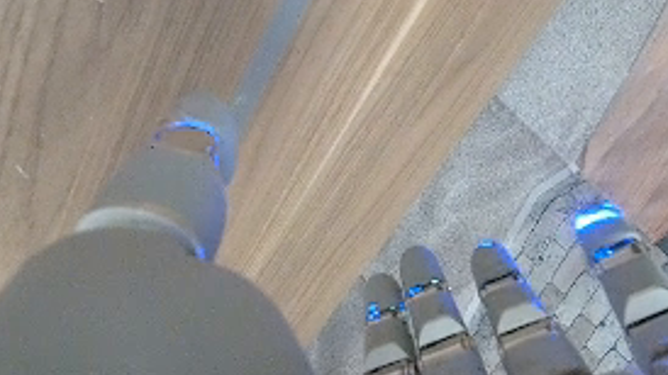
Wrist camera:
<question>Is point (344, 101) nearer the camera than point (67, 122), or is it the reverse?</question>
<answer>point (67, 122)</answer>
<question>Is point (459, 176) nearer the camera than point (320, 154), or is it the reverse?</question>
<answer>point (320, 154)</answer>
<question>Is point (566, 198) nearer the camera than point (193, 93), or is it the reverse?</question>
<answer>point (193, 93)</answer>
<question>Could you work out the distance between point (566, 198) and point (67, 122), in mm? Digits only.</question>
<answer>431</answer>
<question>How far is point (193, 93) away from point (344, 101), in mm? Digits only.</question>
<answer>120</answer>
